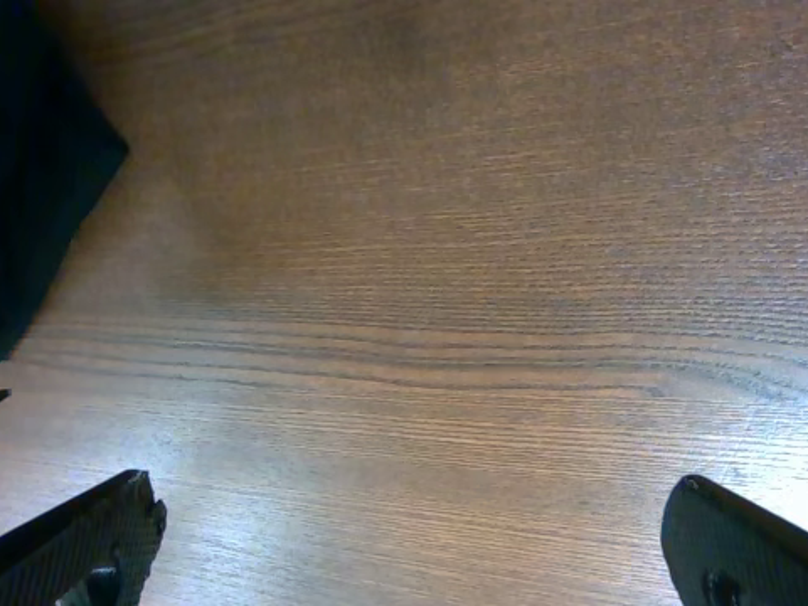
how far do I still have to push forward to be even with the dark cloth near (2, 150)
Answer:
22.7 centimeters
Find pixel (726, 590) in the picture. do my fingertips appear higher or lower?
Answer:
higher
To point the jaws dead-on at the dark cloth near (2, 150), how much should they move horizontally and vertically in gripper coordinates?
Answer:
left by 22.3 centimeters; up by 2.4 centimeters
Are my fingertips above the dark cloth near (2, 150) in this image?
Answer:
no
